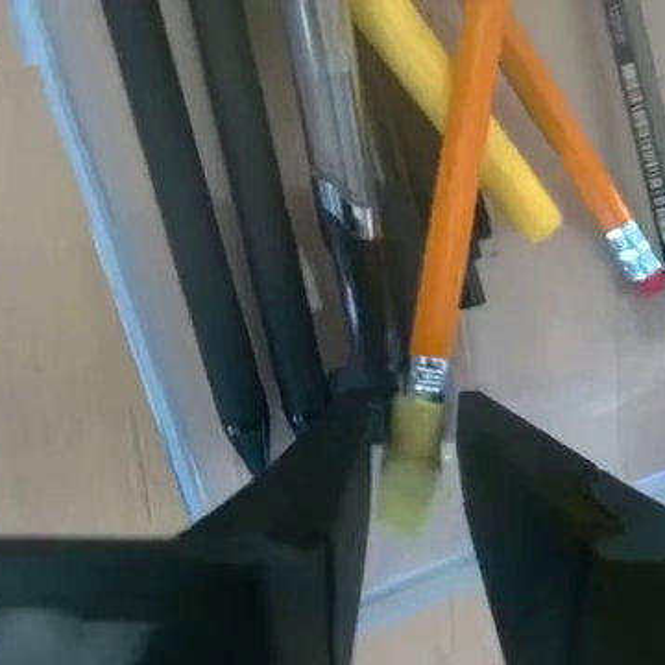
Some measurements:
Point to an orange pencil.
=> 453,205
